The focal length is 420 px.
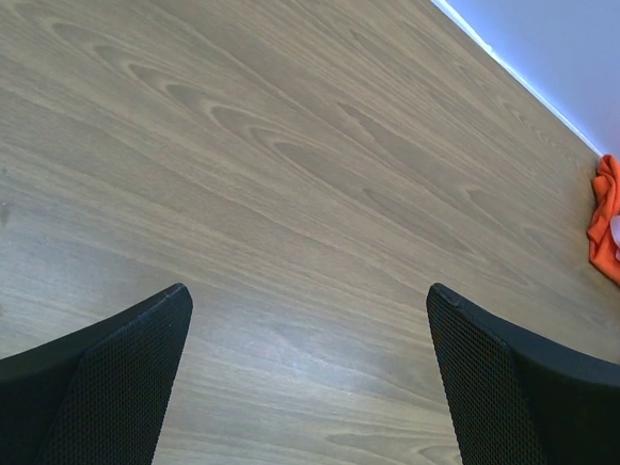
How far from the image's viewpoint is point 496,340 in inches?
3.56

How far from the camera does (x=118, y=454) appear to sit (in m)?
0.100

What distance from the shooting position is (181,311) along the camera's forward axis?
0.143 meters

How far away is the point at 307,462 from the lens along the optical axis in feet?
0.986

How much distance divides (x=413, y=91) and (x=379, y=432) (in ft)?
1.161

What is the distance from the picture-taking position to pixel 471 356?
105 millimetres

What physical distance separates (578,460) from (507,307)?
448 mm

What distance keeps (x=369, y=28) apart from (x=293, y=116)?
0.167 meters

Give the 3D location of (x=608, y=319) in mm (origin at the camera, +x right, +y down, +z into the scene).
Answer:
(434, 126, 584)

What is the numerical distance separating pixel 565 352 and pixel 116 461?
0.104 metres

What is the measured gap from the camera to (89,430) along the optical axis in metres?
0.087

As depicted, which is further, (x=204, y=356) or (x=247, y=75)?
(x=247, y=75)

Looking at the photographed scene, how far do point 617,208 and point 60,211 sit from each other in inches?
27.60

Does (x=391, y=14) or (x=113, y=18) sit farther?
(x=391, y=14)

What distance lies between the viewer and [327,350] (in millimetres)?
331

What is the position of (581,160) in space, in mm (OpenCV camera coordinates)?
(436, -116, 654)

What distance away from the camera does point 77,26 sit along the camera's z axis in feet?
0.956

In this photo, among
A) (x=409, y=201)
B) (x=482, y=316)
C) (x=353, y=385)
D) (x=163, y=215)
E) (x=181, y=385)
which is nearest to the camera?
(x=482, y=316)

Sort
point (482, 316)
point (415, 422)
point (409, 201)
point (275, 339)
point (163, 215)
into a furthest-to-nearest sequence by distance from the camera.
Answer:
point (409, 201) > point (415, 422) > point (275, 339) > point (163, 215) > point (482, 316)

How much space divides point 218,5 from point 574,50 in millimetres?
497

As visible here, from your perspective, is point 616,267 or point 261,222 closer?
point 261,222

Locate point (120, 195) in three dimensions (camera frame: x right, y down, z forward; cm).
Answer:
(-12.5, -2.4, 27.8)

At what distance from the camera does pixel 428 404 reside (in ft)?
1.222
